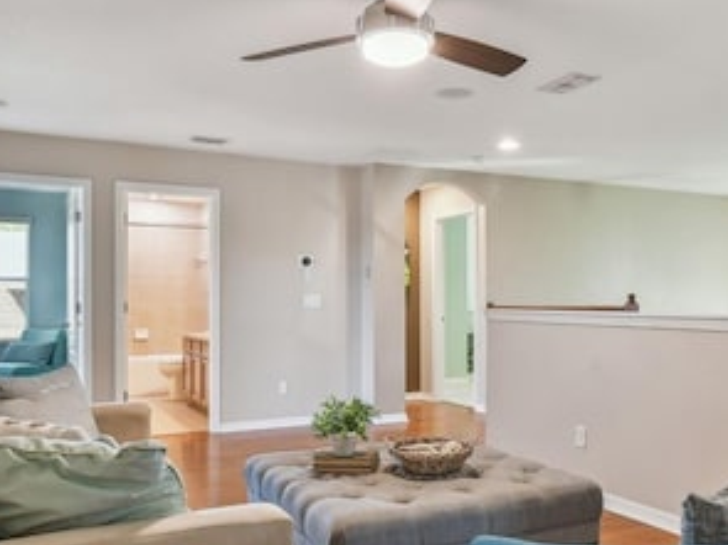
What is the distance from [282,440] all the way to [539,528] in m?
3.68

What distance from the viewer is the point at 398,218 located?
275 inches

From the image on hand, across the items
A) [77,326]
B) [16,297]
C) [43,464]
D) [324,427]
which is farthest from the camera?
[16,297]

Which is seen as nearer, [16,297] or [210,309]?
[210,309]

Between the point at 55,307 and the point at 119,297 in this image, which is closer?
the point at 119,297

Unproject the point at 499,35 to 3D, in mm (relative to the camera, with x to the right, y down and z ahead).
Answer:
(670, -1142, 3583)

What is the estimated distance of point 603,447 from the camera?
13.2 ft

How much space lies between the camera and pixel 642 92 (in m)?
4.50

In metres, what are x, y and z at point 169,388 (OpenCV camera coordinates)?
(-2.38, 1.46, 8.99)

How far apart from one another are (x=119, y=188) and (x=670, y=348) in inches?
177

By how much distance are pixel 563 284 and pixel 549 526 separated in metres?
5.55

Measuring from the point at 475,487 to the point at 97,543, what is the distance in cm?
161

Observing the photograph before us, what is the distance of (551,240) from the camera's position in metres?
7.77

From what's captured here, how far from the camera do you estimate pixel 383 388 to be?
683cm

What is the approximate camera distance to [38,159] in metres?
5.90

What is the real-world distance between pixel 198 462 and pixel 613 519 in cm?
292

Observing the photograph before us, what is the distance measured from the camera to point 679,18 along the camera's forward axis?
3.30 metres

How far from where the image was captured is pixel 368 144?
608 centimetres

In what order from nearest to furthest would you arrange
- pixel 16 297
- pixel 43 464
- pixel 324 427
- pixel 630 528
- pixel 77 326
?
1. pixel 43 464
2. pixel 324 427
3. pixel 630 528
4. pixel 77 326
5. pixel 16 297

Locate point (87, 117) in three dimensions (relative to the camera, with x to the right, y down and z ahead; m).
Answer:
(-1.94, -1.08, 5.32)

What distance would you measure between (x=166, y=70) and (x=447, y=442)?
2.62m

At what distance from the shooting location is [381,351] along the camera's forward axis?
6.84m

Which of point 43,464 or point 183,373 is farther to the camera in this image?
point 183,373
